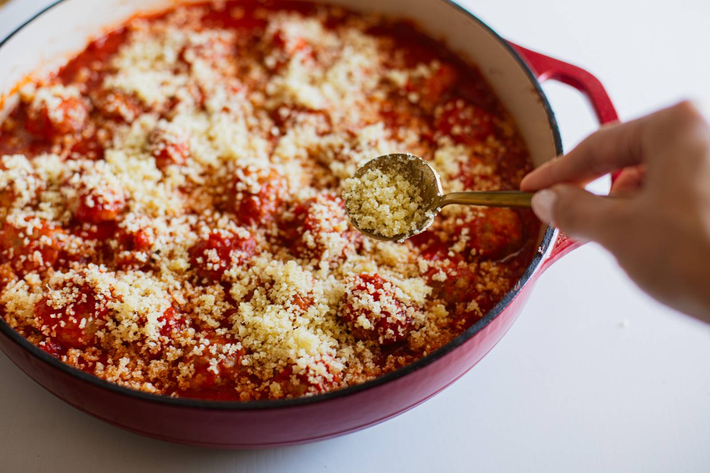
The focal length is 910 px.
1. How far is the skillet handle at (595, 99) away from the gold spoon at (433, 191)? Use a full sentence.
A string stretched from the skillet handle at (595, 99) to the gold spoon at (433, 191) would measure 9.2 cm.
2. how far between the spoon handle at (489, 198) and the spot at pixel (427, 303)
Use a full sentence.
Taking depth into account, the spoon handle at (489, 198) and the spot at pixel (427, 303) are 6.8 cm apart.
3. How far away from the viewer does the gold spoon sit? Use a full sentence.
From where the picture was taken, the gold spoon is about 39.2 cm away.
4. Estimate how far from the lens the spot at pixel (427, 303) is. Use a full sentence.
The spot at pixel (427, 303) sits 39.7 cm from the camera.
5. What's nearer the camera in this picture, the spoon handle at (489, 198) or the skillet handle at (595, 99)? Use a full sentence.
When the spoon handle at (489, 198) and the skillet handle at (595, 99) are compared by distance to the camera, the closer is the spoon handle.
